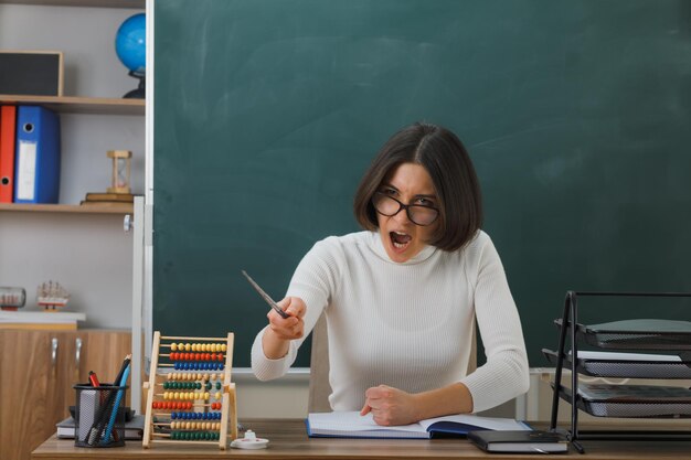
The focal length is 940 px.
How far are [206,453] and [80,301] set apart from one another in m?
2.30

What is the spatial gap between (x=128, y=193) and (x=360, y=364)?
5.25ft

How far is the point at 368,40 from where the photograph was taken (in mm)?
2980

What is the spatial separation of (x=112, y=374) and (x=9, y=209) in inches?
28.6

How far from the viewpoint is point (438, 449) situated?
1.58 m

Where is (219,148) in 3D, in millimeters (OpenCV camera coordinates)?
(-396, -256, 2936)

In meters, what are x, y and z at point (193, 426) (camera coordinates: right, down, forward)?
(-0.26, 0.34, 1.61)

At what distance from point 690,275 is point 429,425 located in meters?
1.59

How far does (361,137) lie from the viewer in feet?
9.73

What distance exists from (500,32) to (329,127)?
63 centimetres

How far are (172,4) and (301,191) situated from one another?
27.9 inches

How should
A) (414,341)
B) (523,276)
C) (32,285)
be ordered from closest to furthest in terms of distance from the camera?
(414,341) < (523,276) < (32,285)

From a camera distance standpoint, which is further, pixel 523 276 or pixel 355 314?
pixel 523 276

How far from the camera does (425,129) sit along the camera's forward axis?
7.05 ft

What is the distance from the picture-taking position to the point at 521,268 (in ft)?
9.82

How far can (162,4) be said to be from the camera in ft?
9.61

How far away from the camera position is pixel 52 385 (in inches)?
126

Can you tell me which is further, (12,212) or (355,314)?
(12,212)

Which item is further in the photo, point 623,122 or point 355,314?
point 623,122

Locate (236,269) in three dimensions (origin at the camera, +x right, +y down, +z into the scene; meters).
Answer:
(-0.34, 0.13, 2.95)

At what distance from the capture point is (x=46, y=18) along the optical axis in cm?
366

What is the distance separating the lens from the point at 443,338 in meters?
2.22

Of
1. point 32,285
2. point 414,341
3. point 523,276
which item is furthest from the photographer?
point 32,285
